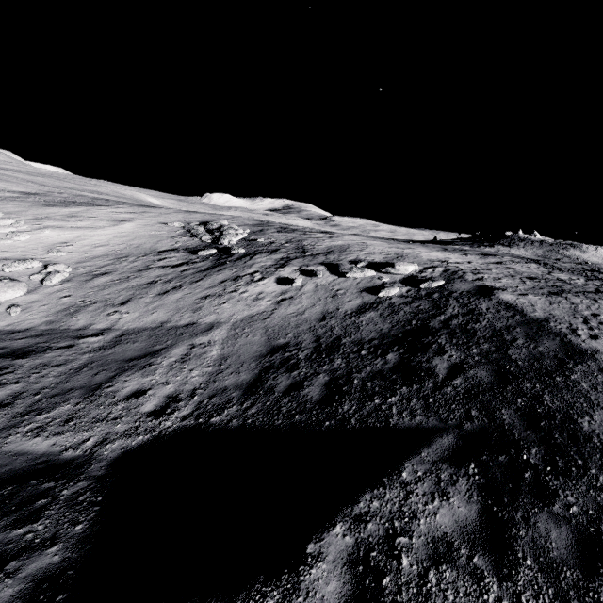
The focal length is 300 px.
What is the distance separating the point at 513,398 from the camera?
6.84 meters

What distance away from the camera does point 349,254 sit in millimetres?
17578

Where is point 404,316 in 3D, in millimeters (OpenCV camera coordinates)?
(3719, 526, 10867)

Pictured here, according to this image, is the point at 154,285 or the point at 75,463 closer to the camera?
the point at 75,463

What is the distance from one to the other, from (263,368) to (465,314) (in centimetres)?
725

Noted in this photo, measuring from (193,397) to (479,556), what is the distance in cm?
671

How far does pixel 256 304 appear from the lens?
41.7ft

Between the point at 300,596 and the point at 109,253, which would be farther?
the point at 109,253

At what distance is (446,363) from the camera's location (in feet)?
27.1

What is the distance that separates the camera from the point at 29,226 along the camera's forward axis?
20.6m

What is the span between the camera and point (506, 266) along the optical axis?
67.8ft

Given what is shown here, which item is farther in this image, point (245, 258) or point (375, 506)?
point (245, 258)

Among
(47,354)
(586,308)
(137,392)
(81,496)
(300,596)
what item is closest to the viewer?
(300,596)

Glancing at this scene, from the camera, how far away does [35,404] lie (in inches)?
304

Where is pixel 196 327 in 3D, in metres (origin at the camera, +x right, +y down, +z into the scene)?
(-4.02, 0.99, 11.52)

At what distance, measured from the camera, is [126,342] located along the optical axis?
1072 centimetres

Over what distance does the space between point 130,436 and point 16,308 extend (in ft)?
34.2

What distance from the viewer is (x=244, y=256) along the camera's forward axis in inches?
676

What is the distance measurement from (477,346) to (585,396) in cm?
259

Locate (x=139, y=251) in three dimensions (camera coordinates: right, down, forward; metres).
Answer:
(-10.04, -3.13, 18.73)

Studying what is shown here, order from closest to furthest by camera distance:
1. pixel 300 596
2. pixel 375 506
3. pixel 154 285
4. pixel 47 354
pixel 300 596 → pixel 375 506 → pixel 47 354 → pixel 154 285

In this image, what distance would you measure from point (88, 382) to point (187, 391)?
2.93 m

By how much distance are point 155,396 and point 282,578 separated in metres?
5.60
